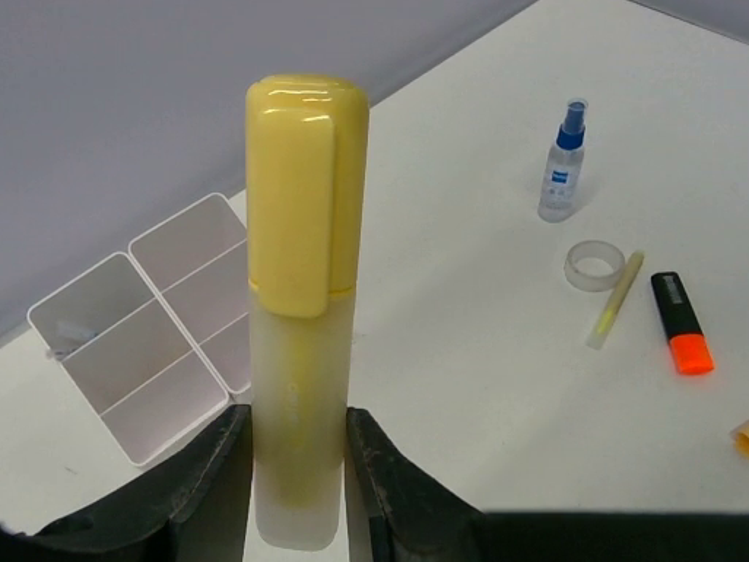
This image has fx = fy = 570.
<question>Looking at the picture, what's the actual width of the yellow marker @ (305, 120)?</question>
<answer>2.2 centimetres</answer>
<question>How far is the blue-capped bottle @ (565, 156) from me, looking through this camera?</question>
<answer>52.3 centimetres</answer>
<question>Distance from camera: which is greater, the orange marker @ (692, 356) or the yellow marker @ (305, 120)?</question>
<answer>the orange marker</answer>
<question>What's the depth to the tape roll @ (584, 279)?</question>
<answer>53.2 centimetres</answer>
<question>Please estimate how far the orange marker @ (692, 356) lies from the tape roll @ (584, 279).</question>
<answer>11.3 centimetres</answer>
